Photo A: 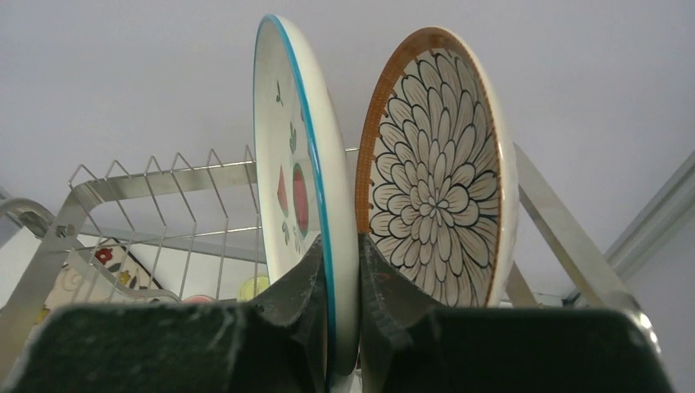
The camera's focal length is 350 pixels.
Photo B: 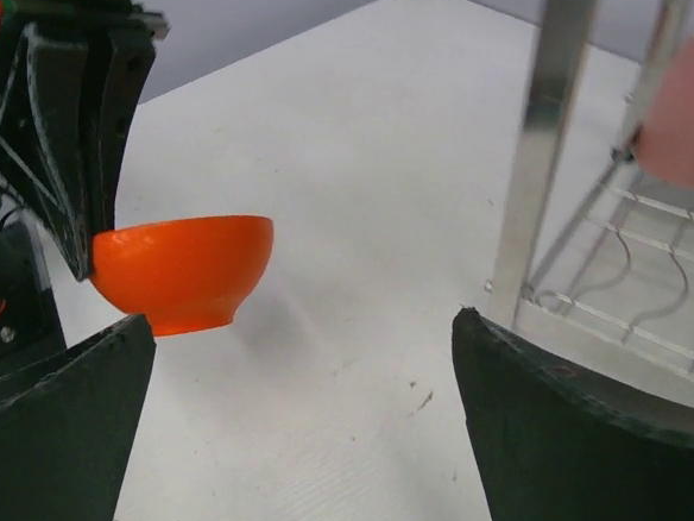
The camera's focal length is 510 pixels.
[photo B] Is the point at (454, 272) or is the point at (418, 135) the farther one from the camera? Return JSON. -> {"result": "point at (418, 135)"}
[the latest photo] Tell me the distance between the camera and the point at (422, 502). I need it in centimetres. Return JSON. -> {"result_cm": 33.4}
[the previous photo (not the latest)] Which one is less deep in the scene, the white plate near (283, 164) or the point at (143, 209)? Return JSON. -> {"result": "white plate near (283, 164)"}
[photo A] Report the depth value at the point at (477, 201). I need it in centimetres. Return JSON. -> {"result_cm": 18.6}
